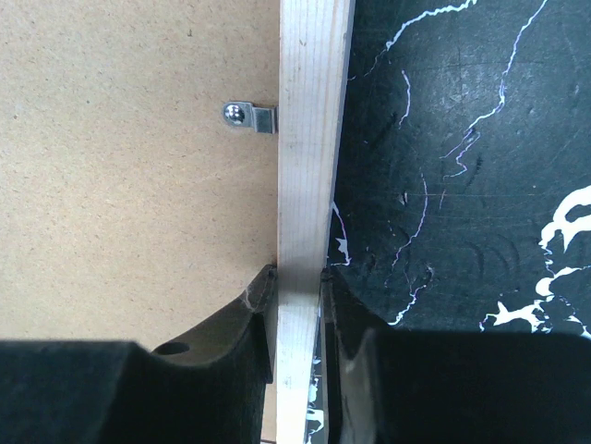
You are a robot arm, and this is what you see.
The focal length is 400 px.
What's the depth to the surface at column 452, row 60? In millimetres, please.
105 mm
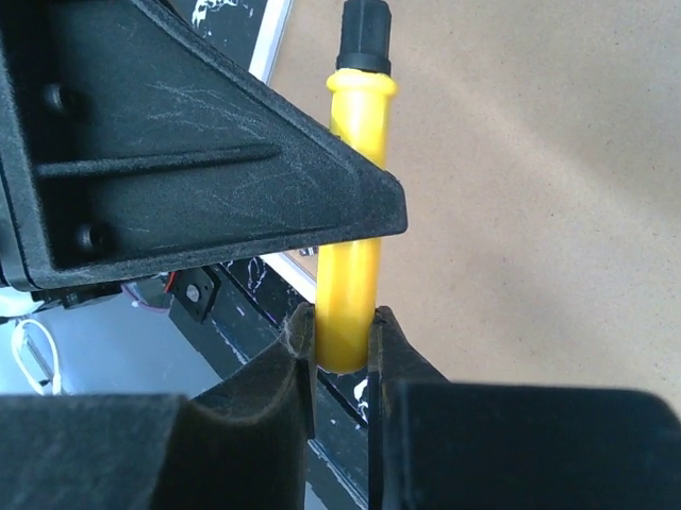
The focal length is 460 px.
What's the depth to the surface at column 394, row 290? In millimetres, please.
348 mm
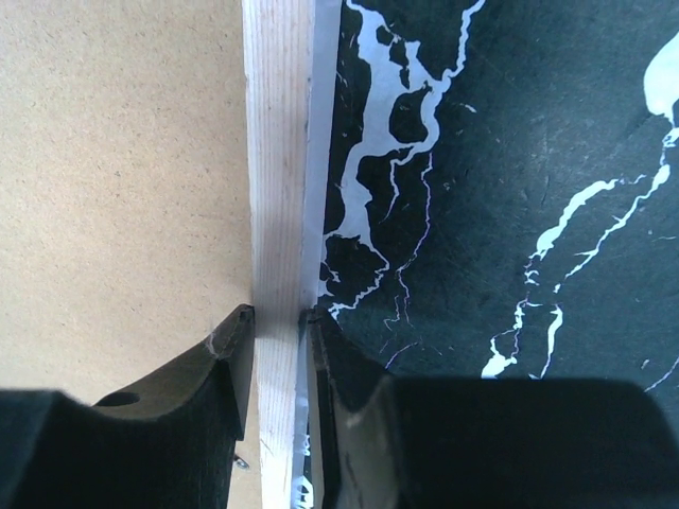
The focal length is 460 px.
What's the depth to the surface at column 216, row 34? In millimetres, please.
103 mm
